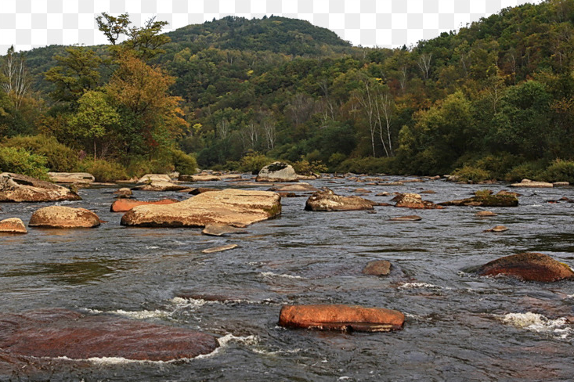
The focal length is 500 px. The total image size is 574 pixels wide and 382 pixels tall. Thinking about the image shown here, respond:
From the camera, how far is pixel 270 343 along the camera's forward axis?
16.9 ft

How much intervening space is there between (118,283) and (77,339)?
2687 millimetres

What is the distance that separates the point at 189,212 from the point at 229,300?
8.00 metres

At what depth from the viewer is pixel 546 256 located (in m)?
8.24

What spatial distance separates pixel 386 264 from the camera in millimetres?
8530

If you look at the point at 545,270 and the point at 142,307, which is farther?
the point at 545,270

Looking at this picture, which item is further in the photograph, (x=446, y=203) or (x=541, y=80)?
(x=541, y=80)

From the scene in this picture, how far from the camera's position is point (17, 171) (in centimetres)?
2493

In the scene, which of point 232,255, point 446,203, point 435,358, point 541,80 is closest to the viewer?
point 435,358

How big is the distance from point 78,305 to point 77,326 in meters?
1.05

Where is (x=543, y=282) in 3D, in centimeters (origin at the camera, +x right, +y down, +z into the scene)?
(384, 137, 763)

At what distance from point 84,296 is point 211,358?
3032 millimetres

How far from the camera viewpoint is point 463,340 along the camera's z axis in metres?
5.26

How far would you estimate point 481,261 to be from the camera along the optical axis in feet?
30.8

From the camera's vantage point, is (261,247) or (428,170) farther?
(428,170)

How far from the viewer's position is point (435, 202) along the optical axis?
22.3 metres

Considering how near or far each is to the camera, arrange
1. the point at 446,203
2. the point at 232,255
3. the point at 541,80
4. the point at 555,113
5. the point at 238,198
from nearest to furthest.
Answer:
the point at 232,255 → the point at 238,198 → the point at 446,203 → the point at 555,113 → the point at 541,80

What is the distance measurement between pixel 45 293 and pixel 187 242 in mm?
4807

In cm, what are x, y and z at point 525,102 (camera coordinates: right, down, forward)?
(2197, -814, 4672)

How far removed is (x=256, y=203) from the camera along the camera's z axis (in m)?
16.2

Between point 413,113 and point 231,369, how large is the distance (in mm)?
69662

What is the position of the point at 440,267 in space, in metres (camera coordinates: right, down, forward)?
(2.70, 1.34, 8.90)

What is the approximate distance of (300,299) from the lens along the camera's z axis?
269 inches
